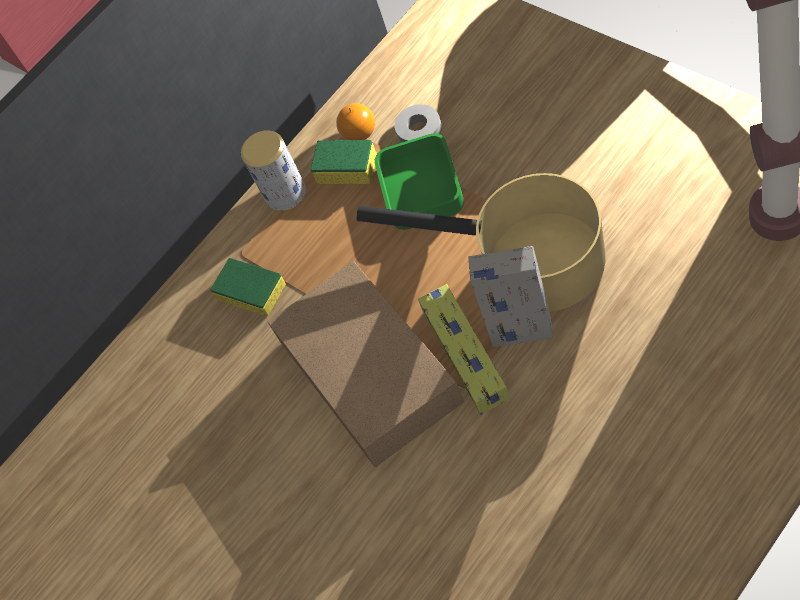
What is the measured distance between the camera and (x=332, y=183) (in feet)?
6.453

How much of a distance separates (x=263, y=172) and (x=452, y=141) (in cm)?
29.8

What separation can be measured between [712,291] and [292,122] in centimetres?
96.1

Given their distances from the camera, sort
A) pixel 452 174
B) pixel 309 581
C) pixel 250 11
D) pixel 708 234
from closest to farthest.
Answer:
pixel 309 581 → pixel 708 234 → pixel 452 174 → pixel 250 11

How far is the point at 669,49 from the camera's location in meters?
3.114

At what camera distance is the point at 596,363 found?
5.634 feet

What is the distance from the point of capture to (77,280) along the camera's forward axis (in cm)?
213.0

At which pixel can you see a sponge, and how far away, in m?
[248,286], 1.873 m

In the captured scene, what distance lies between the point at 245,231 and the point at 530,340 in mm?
493

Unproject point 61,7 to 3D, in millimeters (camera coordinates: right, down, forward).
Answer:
(-935, -808, 3543)

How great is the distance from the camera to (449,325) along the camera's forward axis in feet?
5.743

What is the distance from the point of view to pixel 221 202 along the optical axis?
233.5 centimetres

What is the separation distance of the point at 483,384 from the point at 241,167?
83.3cm

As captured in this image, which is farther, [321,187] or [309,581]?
[321,187]

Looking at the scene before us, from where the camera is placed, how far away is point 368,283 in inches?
70.35

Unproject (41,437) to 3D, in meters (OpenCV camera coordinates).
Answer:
(-0.519, 0.199, 1.856)

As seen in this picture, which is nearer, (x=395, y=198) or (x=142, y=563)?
(x=142, y=563)

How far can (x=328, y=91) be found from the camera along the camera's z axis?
2.435 m
